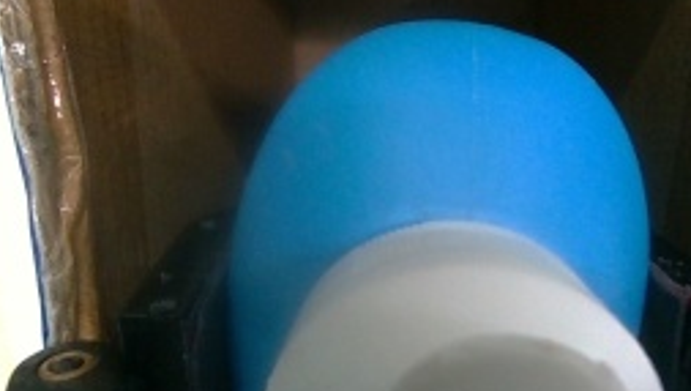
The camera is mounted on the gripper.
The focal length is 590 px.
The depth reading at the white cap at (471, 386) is 5.5 centimeters.
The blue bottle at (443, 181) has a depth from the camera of 7.3 centimeters.
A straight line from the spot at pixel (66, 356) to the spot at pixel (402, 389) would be 4.3 centimeters long.
